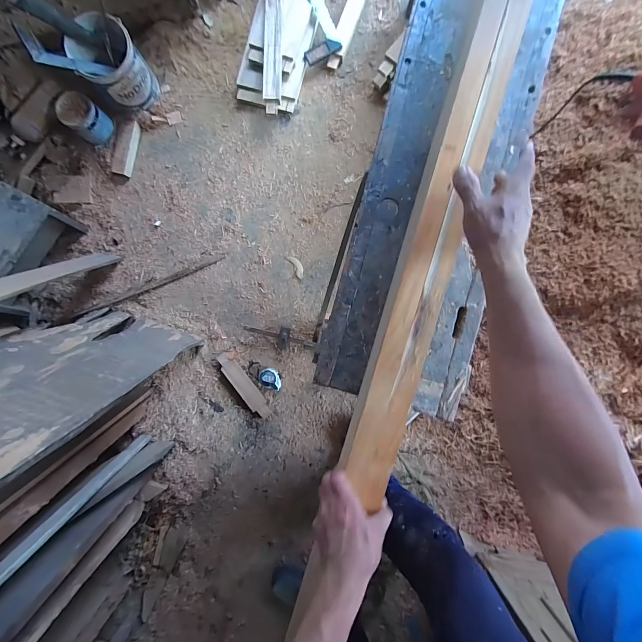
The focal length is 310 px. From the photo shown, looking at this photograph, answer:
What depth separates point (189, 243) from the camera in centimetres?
107.8

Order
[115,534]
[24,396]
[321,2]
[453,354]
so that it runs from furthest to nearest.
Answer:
[321,2], [115,534], [24,396], [453,354]

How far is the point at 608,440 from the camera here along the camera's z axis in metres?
0.249

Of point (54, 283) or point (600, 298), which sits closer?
point (600, 298)

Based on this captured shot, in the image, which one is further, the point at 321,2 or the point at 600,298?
the point at 321,2

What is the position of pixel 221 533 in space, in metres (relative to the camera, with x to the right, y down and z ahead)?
(-0.347, 0.736, 1.060)

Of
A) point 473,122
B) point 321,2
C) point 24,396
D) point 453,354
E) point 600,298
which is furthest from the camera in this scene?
point 321,2

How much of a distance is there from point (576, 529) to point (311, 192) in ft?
3.426

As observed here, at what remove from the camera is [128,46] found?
0.916 metres

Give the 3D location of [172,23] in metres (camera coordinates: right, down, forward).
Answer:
(-0.503, -1.006, 1.034)

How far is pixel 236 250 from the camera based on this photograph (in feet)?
3.501

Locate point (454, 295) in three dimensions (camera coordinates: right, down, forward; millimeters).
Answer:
(240, -45, 552)

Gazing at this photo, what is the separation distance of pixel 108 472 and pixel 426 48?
4.067 feet

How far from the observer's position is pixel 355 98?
1.061 metres

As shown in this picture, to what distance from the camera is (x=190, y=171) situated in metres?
1.080

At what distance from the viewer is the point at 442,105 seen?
0.558 meters

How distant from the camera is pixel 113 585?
1.046m

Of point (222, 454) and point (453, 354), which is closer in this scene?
point (453, 354)

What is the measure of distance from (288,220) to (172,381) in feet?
2.228

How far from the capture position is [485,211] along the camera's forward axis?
0.344 m

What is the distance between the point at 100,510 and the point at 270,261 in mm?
855

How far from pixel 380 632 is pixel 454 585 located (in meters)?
0.927

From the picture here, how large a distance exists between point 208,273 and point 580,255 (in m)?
1.079
